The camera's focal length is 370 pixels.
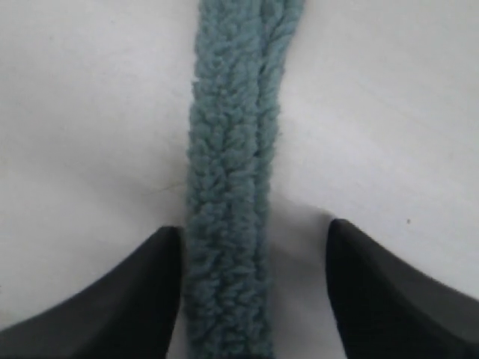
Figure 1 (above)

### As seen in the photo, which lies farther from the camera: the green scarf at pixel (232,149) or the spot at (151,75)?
the spot at (151,75)

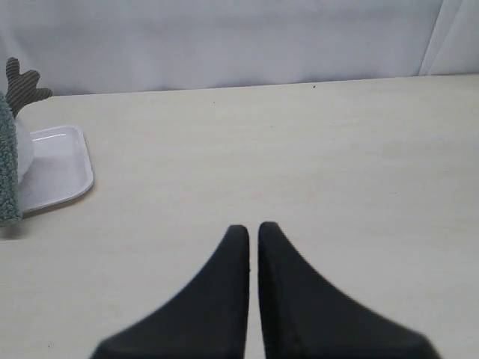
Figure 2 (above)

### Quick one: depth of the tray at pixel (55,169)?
49.3 cm

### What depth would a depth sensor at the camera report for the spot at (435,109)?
60.2 cm

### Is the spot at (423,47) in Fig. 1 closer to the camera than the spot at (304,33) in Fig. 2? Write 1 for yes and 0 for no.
1

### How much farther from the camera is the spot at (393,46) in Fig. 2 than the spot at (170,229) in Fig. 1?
57.0 cm

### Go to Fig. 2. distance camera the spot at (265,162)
49.2 cm

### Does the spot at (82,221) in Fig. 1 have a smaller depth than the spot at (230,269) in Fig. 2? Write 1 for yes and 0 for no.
0

